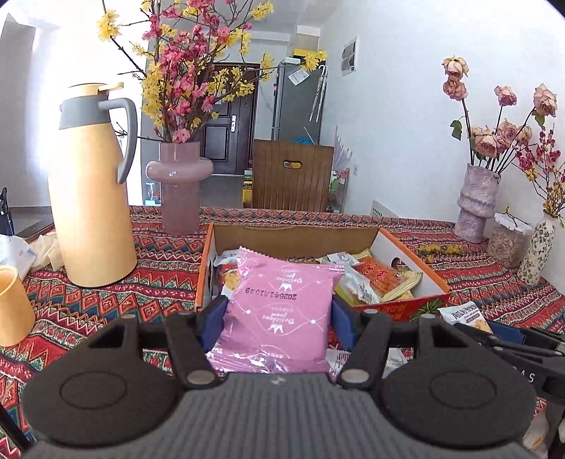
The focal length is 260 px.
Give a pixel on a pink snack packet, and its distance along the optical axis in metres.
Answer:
[279,310], 0.135 metres

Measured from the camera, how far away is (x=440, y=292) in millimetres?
316

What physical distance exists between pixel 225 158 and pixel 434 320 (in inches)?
193.65

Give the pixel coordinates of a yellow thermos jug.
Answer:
[92,190]

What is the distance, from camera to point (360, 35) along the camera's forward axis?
169.1cm

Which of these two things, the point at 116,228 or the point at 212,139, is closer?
the point at 116,228

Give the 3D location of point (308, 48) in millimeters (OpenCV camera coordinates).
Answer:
(418, -2698, 3095)

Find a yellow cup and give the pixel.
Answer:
[10, 303]

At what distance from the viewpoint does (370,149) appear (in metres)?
1.730

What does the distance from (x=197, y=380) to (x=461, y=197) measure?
2.908ft

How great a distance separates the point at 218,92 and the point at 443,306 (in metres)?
0.589

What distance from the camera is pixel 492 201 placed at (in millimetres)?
602

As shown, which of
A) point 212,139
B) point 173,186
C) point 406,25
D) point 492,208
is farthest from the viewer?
point 212,139

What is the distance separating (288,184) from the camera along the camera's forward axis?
1275 millimetres

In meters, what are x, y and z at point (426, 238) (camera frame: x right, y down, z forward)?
(0.417, 0.009, 0.662)

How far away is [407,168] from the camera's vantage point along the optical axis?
1.289 metres

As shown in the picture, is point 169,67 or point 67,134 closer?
point 67,134

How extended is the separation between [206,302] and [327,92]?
3037mm

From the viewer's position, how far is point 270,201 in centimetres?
130.0

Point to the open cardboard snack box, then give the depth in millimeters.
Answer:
(296, 237), 477 millimeters

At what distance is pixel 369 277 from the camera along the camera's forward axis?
41.2 centimetres
